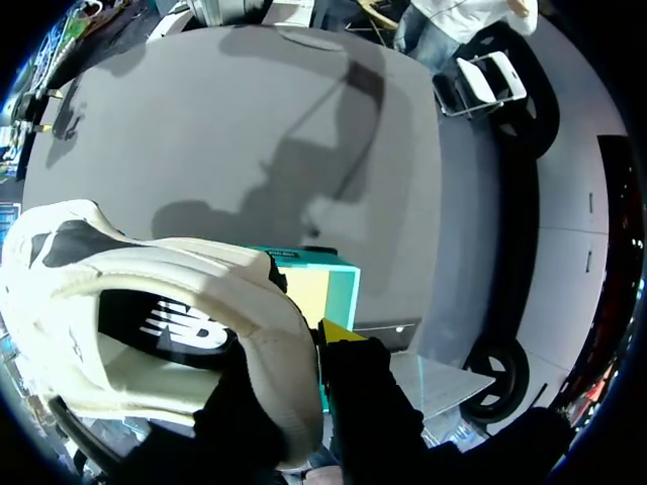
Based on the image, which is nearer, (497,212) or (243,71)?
(243,71)

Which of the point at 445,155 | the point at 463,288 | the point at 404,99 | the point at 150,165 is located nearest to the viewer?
the point at 150,165

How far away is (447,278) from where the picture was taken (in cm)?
139.6

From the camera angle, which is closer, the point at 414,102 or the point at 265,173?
the point at 265,173

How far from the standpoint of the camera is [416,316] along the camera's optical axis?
0.50 m

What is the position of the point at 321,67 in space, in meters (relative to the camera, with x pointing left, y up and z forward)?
(-0.018, 0.426, 0.398)

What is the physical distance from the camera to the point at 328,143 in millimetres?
419

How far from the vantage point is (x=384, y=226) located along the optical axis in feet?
1.50

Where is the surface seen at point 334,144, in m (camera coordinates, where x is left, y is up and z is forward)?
(-0.041, 0.202, 0.421)

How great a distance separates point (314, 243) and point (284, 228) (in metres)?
0.07

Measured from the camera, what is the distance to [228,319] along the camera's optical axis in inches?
2.87

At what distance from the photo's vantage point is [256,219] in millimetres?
407

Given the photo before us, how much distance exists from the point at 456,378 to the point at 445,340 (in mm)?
1595

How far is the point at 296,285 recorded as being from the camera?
0.42m

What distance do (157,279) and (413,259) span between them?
51.0 cm

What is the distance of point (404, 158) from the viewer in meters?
0.45

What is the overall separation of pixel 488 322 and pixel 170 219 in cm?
261.9

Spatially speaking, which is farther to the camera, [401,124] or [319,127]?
[401,124]

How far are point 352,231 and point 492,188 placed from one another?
6.380ft

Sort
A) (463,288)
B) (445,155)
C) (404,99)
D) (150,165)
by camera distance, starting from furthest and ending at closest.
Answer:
(463,288)
(445,155)
(404,99)
(150,165)

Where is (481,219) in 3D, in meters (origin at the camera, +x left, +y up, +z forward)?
(-1.448, 0.180, 1.436)

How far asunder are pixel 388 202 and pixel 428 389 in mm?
388

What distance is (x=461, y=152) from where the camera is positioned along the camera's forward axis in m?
1.36
